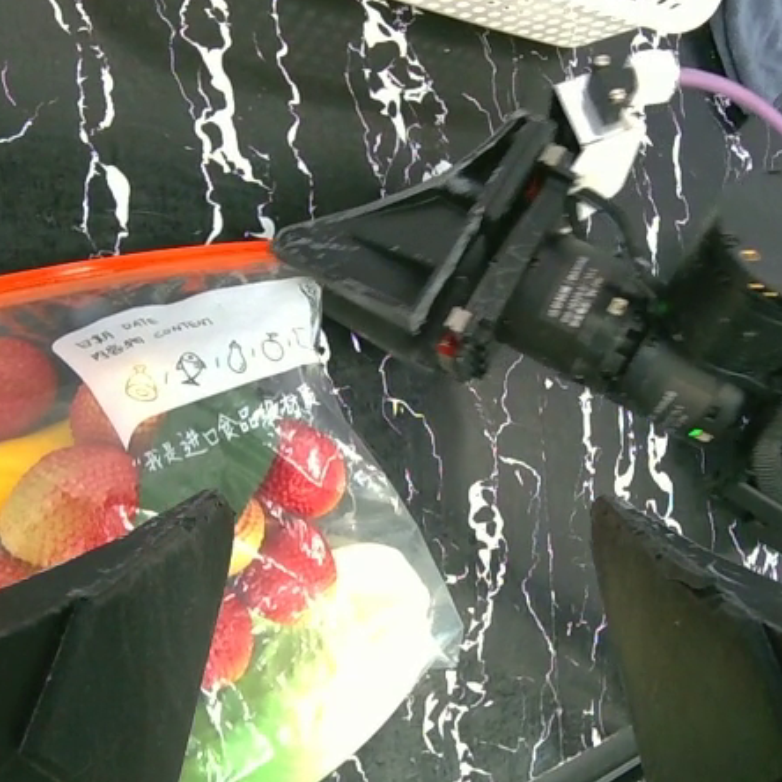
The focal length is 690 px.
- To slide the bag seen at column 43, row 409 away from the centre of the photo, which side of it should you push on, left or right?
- Right
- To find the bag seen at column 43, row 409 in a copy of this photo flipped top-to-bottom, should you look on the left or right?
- Left
